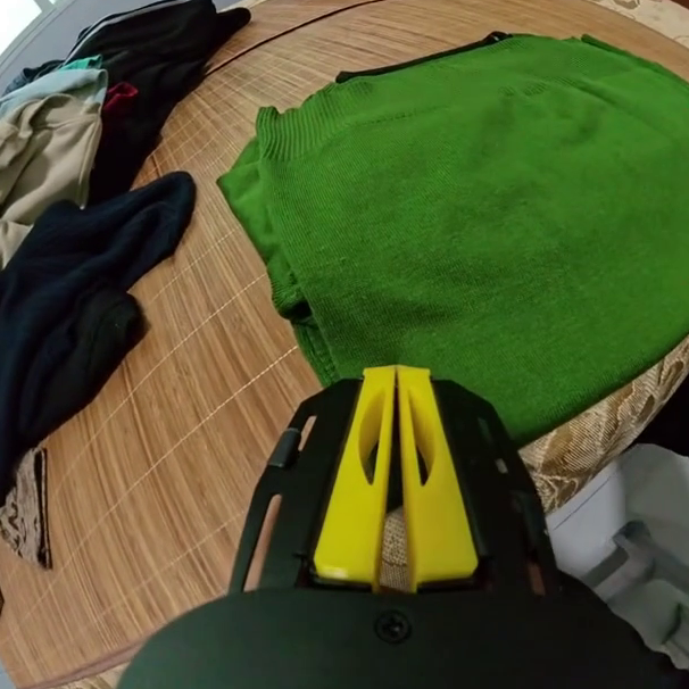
Work out how far the point at (321, 197) is from the camera's viewpoint. Use centimeters. Spell it out.

twenty-five centimetres

Work out how far the point at (262, 351) is from the camera's viewpoint. Use centimeters. Spell it out.

twenty-eight centimetres

Work out how far the point at (465, 288) is from the camera's viewpoint. Use centimeters. Spell it out.

twenty-one centimetres

